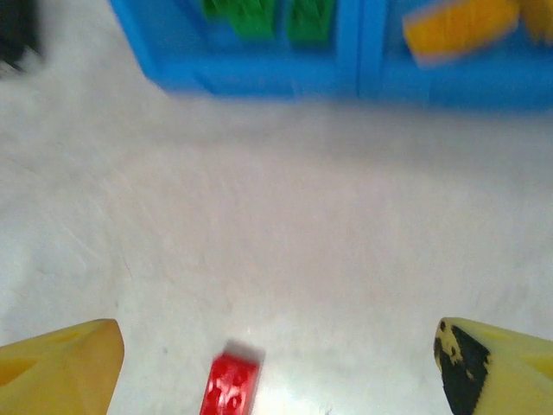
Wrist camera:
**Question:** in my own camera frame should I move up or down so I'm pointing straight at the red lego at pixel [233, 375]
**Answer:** down

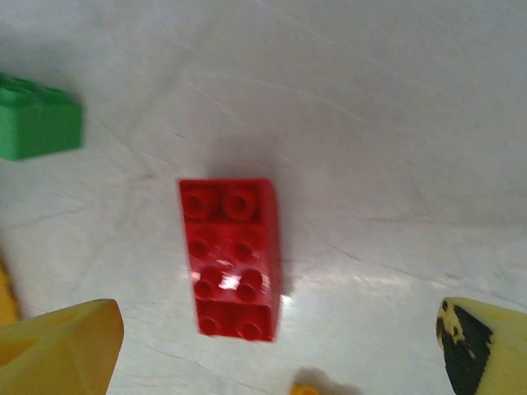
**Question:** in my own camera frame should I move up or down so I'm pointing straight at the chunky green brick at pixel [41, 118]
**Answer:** up

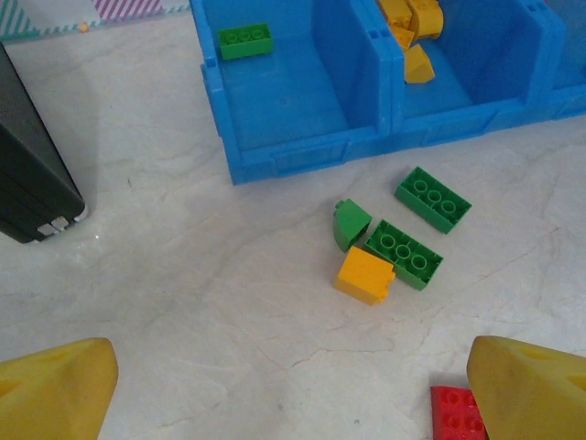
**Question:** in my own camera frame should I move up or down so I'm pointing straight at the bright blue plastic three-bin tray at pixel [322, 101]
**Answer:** up

